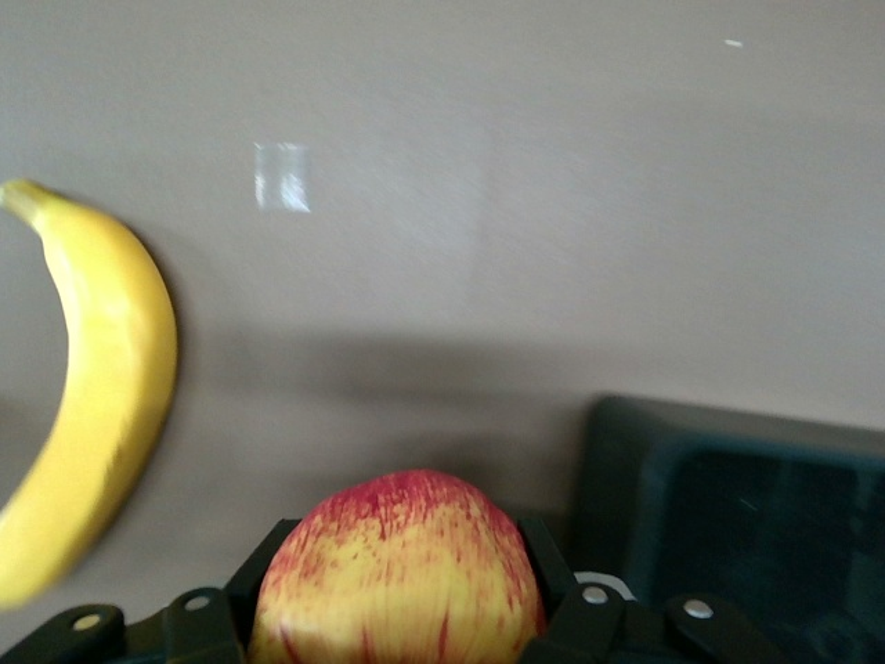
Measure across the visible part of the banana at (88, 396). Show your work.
Real size ≈ 15.2 cm
Opposite edges: (88, 208), (88, 549)
Size in the image = 549 − 208 = 341 px
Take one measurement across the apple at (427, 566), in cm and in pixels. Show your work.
Real size ≈ 5.9 cm
Opposite edges: (270, 566), (530, 566)
Size in the image = 530 − 270 = 260 px
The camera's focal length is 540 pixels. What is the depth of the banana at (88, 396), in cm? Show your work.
Distance = focal length × real size / size in the image = 540 × 15.2 / 341 = 24.1 cm
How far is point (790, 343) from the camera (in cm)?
25.8
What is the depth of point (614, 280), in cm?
25.2
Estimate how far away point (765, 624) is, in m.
0.273
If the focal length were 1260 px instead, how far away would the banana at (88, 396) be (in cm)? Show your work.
Distance = focal length × real size / size in the image = 1260 × 15.2 / 341 = 56.2 cm
